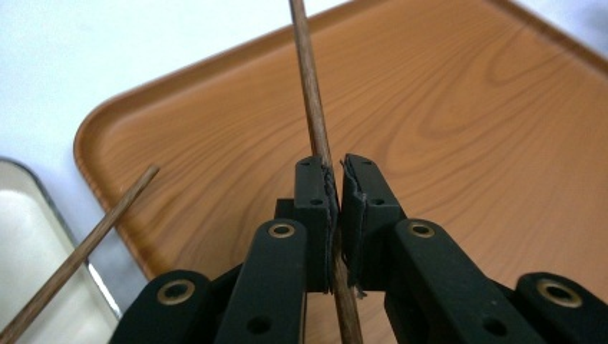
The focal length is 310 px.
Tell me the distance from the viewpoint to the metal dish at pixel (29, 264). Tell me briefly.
That's 0.133 metres.
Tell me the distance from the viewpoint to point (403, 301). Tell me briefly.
That's 0.071 metres.
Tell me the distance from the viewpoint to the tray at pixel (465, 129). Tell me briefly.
That's 0.213 metres.
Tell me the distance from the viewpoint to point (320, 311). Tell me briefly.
That's 0.141 metres.
